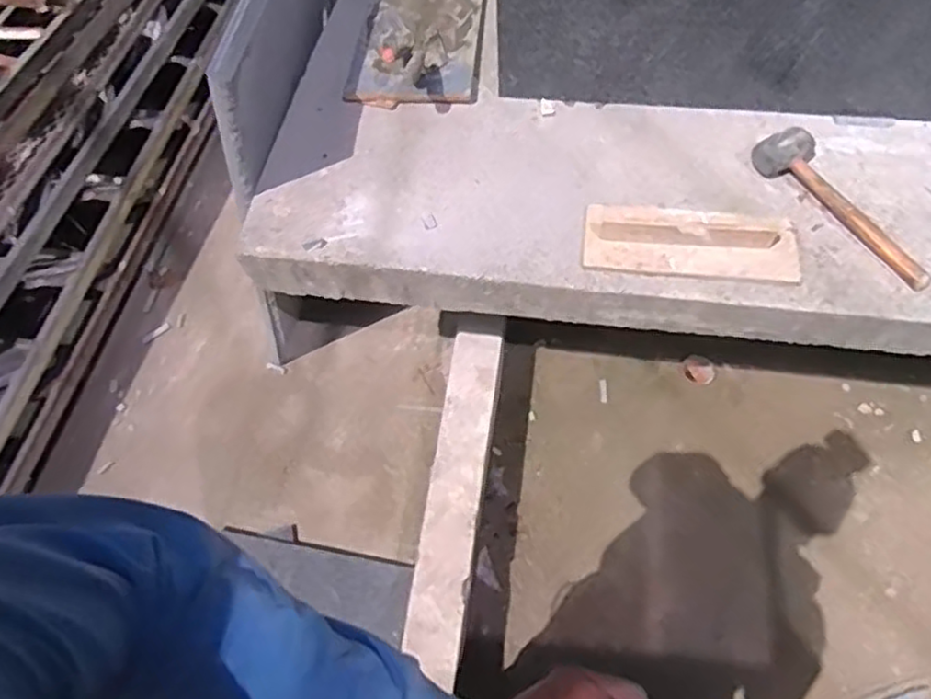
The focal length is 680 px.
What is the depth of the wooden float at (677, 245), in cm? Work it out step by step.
Endpoints: (582, 236), (798, 251)
Actual span ≈ 35.8 cm
Span in pixels = √((798 - 582)² + (251 - 236)²) = 217 px
Distance from the camera = focal length × actual span / span in pixels = 680 × 35.8 / 217 = 112.2 cm
